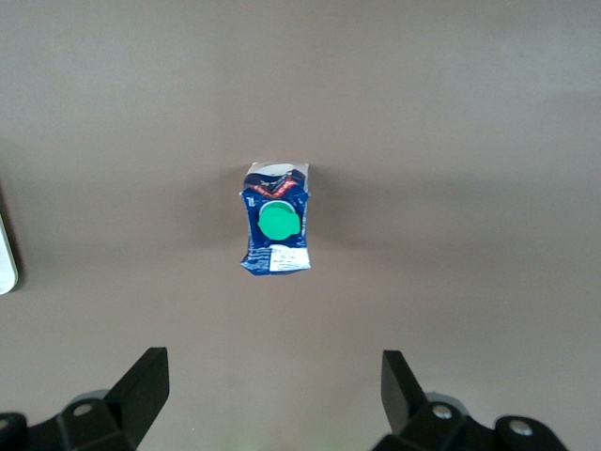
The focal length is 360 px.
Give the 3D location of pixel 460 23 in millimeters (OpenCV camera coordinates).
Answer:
(189, -243, 432)

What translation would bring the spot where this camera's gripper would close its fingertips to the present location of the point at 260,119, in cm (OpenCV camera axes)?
(-4.3, -19.6, 29.9)

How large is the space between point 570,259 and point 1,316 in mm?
856

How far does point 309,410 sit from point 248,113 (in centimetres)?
48.5

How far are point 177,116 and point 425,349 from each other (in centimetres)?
50.3

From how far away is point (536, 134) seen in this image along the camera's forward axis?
18.63 inches

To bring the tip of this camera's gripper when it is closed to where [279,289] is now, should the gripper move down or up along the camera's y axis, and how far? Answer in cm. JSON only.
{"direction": "down", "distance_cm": 3.3}

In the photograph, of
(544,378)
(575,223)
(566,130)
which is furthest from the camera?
(544,378)

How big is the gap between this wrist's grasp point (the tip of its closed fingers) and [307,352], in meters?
0.434

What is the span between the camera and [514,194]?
49.8 centimetres

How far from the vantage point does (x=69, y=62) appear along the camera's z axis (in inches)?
17.27

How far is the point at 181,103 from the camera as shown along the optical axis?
0.456 metres

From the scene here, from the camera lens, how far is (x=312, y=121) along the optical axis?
465 millimetres

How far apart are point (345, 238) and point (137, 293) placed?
317 mm

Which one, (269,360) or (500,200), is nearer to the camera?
(500,200)

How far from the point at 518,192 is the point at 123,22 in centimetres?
55.0

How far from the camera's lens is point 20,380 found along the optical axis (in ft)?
1.914

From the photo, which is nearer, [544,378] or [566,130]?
[566,130]

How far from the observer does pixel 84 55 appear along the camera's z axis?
437mm

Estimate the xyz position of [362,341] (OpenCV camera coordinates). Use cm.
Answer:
(9.3, 18.0, 57.0)

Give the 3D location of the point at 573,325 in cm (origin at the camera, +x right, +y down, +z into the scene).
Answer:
(42.5, 15.5, 56.6)

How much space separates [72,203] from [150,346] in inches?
9.59

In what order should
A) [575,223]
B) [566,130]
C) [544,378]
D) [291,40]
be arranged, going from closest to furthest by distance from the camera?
[291,40]
[566,130]
[575,223]
[544,378]

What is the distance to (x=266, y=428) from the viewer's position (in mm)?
623

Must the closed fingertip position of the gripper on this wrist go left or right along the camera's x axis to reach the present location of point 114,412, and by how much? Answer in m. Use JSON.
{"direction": "left", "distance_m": 0.048}

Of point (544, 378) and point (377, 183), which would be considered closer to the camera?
point (377, 183)

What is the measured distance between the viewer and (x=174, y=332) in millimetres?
559
